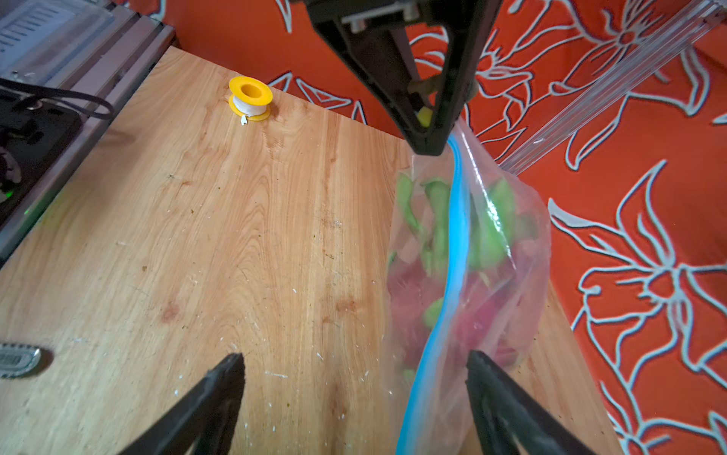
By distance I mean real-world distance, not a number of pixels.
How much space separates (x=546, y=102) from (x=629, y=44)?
128 millimetres

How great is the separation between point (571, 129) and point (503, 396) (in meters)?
0.663

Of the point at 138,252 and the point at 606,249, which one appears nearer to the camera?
the point at 138,252

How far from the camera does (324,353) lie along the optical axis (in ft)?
0.853

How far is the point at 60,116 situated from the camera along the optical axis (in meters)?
0.255

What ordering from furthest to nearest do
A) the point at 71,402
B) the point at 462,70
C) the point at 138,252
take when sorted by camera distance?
1. the point at 138,252
2. the point at 71,402
3. the point at 462,70

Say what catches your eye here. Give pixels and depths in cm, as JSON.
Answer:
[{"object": "yellow spool", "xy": [251, 96], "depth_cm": 38.1}]

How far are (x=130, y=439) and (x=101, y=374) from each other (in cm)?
4.9

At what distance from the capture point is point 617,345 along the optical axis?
1.364ft

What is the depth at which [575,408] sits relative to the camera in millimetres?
364

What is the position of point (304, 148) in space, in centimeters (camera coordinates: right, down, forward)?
(-7.8, -10.4, 38.9)

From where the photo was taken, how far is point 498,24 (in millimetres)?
408

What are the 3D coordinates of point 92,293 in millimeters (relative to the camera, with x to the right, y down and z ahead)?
(-217, 55, 209)

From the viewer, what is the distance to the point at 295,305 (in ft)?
0.891

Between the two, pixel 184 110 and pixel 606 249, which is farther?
pixel 606 249

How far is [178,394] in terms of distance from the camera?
0.201m

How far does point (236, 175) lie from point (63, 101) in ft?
0.592

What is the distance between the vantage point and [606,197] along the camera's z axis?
467 millimetres
